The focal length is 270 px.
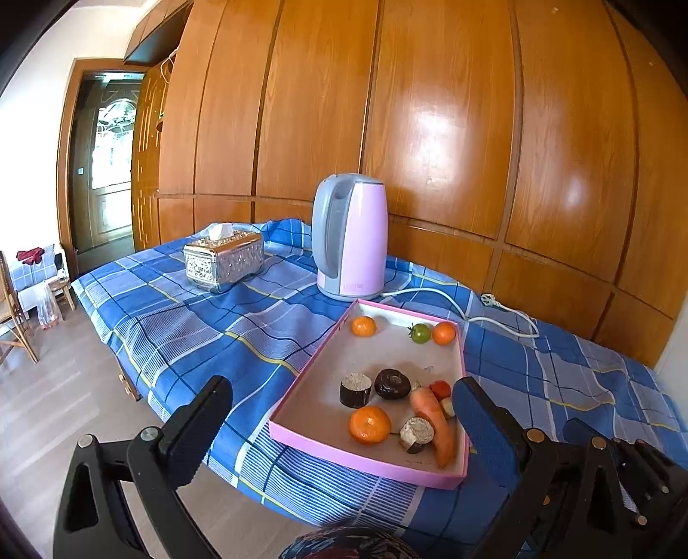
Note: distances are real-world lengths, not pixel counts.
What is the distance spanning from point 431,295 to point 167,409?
55.6cm

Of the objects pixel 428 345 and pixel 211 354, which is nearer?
pixel 211 354

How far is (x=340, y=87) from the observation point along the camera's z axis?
563 millimetres

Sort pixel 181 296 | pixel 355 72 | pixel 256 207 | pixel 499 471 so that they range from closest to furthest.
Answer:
pixel 499 471 < pixel 181 296 < pixel 355 72 < pixel 256 207

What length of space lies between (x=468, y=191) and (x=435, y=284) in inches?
9.77

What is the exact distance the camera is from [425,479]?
18.1 centimetres

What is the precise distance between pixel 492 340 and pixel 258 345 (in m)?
0.405

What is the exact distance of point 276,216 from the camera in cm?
81.6

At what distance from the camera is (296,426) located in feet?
0.804

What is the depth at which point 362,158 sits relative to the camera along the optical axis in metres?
0.628

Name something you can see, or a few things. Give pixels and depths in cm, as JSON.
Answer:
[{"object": "green tomato", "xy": [420, 332], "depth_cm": 39.7}, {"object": "pink tray", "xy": [315, 446], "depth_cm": 20.3}, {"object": "silver tissue box", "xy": [224, 260], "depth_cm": 50.0}, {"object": "carrot", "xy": [434, 419], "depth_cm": 24.1}]

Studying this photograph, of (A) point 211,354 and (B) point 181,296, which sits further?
(B) point 181,296

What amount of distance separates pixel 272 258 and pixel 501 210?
598 millimetres

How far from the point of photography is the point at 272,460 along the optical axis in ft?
0.698

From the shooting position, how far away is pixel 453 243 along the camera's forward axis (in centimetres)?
60.8

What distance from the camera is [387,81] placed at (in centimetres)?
50.8

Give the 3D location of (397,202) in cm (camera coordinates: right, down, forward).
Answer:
(14.3, -24.7, 63.6)

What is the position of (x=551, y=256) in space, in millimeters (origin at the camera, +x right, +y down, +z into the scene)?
(519, -105, 496)
